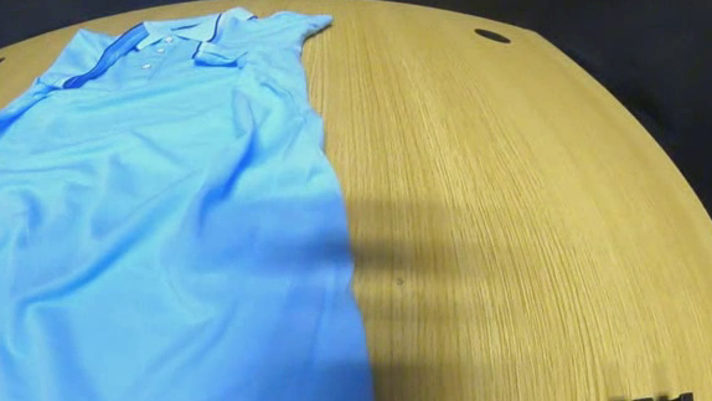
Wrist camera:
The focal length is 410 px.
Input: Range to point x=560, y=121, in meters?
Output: The depth is 0.337 m.
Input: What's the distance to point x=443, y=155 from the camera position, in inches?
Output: It's about 10.2 in away.
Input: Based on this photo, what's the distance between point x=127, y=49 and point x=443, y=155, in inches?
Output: About 14.3 in.
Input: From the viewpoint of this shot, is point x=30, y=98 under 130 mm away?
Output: no
